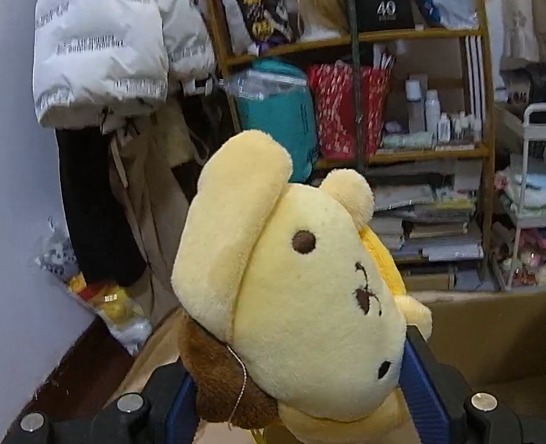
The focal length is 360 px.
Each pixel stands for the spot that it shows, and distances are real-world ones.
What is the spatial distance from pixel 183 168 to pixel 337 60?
0.519m

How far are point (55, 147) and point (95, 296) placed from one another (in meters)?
0.483

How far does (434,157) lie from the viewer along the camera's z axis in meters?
0.860

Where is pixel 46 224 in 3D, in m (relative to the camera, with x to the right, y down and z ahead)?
(-0.702, -0.001, 0.941)

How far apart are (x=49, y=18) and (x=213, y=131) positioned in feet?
2.118

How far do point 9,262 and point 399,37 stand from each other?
1204 millimetres

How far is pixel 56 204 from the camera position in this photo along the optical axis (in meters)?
0.974

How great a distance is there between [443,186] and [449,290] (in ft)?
1.048

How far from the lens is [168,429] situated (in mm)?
68

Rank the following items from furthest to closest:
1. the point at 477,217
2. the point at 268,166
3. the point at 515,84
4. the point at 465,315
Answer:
the point at 477,217 → the point at 515,84 → the point at 465,315 → the point at 268,166

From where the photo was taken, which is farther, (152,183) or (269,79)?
(152,183)

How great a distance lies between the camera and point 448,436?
6.0 centimetres

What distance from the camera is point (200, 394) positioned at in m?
0.089

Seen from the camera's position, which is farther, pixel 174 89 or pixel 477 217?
pixel 477 217

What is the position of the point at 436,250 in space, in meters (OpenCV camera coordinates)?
(0.484, 0.081, 0.982)

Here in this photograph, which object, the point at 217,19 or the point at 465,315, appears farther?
the point at 217,19

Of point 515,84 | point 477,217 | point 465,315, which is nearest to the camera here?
point 465,315

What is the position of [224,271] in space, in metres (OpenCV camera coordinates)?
(-0.012, 0.012, 0.089)

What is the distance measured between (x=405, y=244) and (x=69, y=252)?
0.982 meters

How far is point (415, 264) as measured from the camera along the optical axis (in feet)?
3.392

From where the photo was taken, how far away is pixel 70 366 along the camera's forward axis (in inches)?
38.51

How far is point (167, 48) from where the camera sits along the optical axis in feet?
2.382

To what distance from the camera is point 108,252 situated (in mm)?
886
